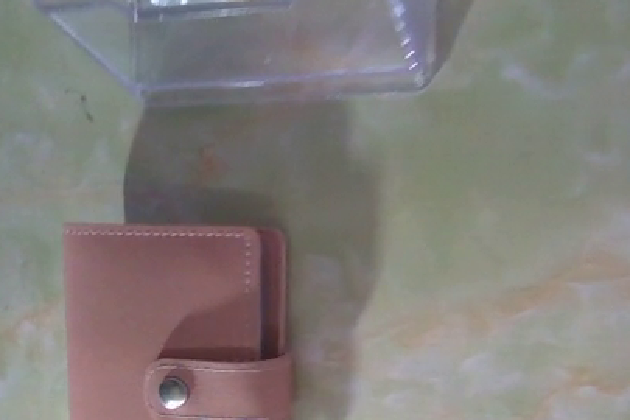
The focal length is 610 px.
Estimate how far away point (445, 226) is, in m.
0.191
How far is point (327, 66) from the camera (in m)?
0.195
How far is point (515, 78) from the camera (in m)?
0.182
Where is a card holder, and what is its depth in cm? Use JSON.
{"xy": [181, 374], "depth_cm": 19.0}
